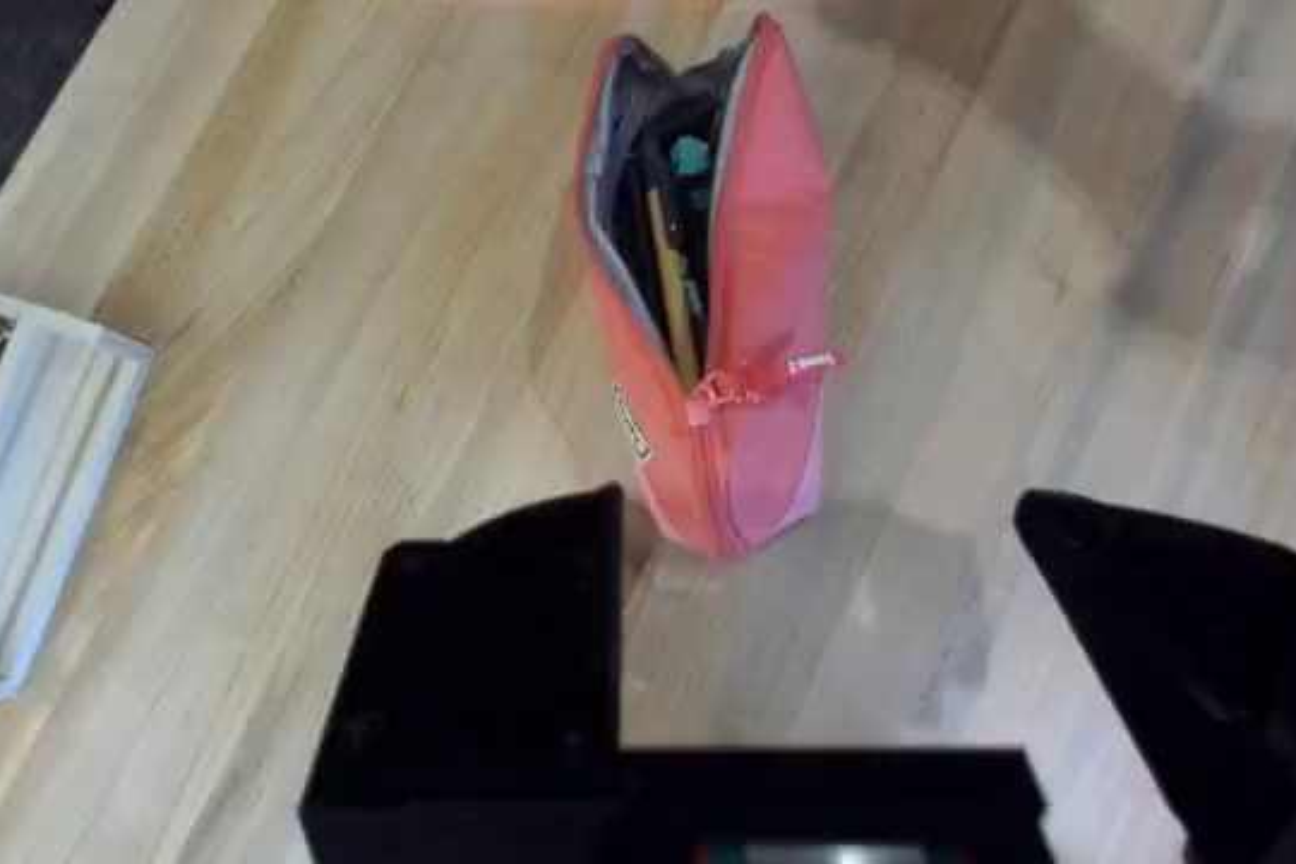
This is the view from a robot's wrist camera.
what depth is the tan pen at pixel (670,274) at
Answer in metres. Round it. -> Looks like 0.39 m.
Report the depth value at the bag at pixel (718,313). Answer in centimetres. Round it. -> 34 cm.
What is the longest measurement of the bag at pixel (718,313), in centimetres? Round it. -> I'd guess 22 cm.
